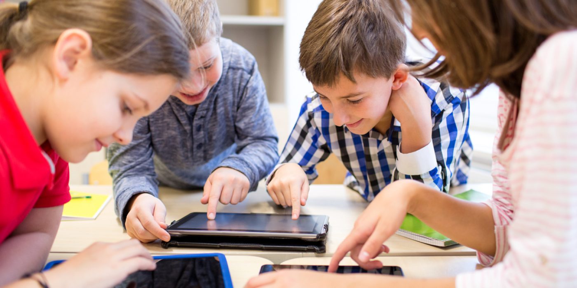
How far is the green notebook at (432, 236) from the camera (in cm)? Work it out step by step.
Endpoints: (396, 234), (490, 196)
Real span ≈ 18.6 cm
Span in the image = √((490 − 396)² + (234 − 196)²) = 101 px
Focal length ≈ 470 px
Distance from the camera = focal length × real span ÷ span in the image = 470 × 18.6 ÷ 101 = 86.6 cm
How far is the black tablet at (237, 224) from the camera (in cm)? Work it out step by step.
Endpoints: (168, 225), (327, 229)
Real span ≈ 29.1 cm
Span in the image = √((327 − 168)² + (229 − 225)²) = 159 px
Distance from the camera = focal length × real span ÷ span in the image = 470 × 29.1 ÷ 159 = 86.0 cm
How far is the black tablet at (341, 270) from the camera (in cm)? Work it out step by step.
Endpoints: (260, 268), (402, 271)
Real span ≈ 20.5 cm
Span in the image = √((402 − 260)² + (271 − 268)²) = 142 px
Distance from the camera = focal length × real span ÷ span in the image = 470 × 20.5 ÷ 142 = 67.9 cm
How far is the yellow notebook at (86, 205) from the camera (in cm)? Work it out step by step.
Endpoints: (62, 218), (111, 196)
Real span ≈ 12.6 cm
Span in the image = √((111 − 62)² + (218 − 196)²) = 54 px
Distance from the camera = focal length × real span ÷ span in the image = 470 × 12.6 ÷ 54 = 109.7 cm
